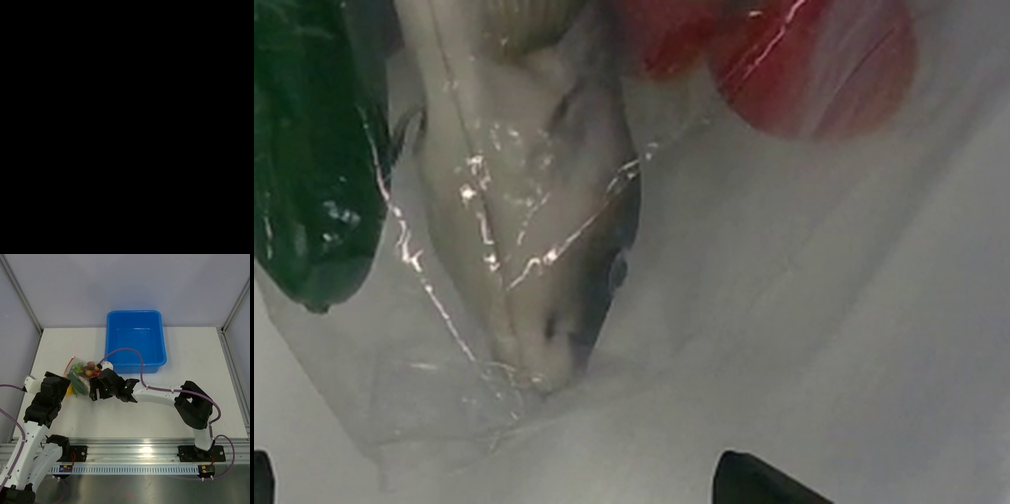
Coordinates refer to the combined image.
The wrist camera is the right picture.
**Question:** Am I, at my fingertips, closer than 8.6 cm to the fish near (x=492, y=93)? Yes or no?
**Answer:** yes

